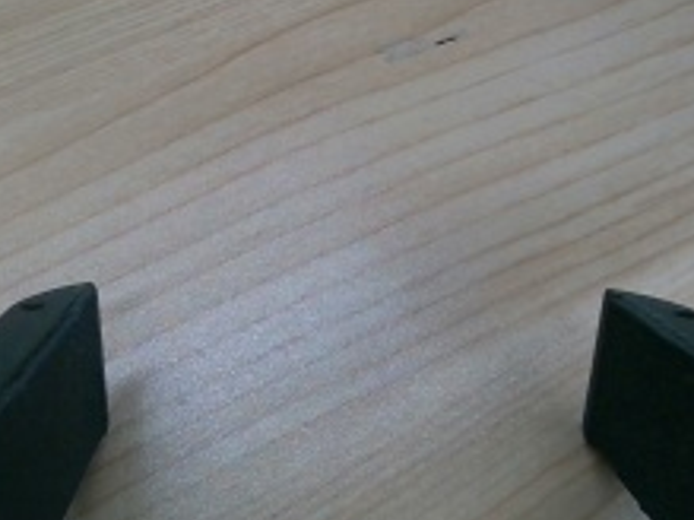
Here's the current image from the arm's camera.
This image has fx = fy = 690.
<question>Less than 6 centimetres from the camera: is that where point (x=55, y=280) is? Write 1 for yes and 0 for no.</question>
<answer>0</answer>
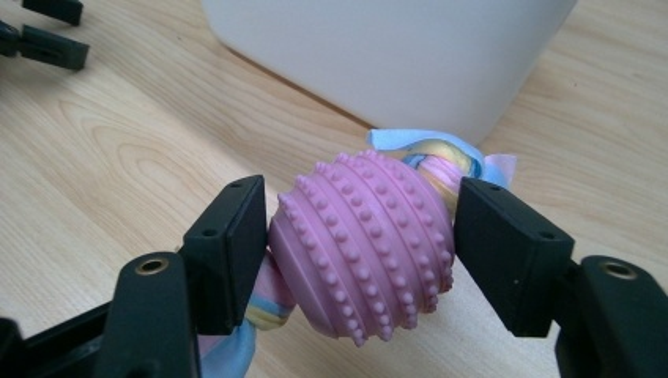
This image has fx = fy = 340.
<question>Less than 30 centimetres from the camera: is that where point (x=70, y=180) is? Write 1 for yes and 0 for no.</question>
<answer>1</answer>
